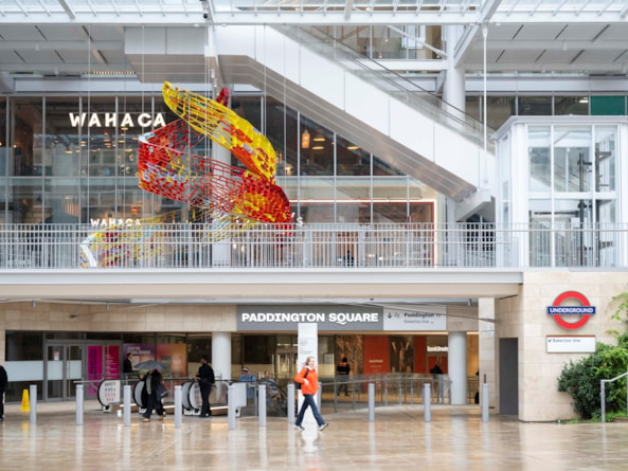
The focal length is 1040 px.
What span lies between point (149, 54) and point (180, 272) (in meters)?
7.48

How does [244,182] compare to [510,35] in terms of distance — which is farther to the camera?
[510,35]

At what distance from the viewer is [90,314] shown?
33754 millimetres

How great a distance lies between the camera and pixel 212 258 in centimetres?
2500

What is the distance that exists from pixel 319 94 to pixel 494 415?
9.48 meters

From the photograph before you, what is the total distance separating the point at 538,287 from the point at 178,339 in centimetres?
1916

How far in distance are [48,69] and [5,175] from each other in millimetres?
5093

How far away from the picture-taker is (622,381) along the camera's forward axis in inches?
888

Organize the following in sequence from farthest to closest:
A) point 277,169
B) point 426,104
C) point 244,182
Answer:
point 277,169 → point 426,104 → point 244,182

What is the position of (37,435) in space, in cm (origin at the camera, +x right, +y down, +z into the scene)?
(-548, 397, 2061)

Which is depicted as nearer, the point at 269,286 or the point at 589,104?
the point at 269,286

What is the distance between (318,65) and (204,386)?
906 centimetres

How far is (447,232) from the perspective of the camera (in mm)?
25123

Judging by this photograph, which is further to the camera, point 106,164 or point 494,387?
point 106,164

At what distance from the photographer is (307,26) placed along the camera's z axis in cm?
2959

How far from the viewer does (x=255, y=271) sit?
77.6ft

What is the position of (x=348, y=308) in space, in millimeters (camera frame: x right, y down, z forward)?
(1143, 2390, 33999)

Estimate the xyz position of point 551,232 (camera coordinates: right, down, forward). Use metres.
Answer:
(5.54, -0.07, 24.28)

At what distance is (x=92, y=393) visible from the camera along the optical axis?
35098mm

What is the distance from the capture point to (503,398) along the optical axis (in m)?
26.4

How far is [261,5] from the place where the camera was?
26.6m

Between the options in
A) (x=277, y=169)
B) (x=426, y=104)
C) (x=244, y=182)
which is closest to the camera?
(x=244, y=182)

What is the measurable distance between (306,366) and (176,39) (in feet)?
37.9
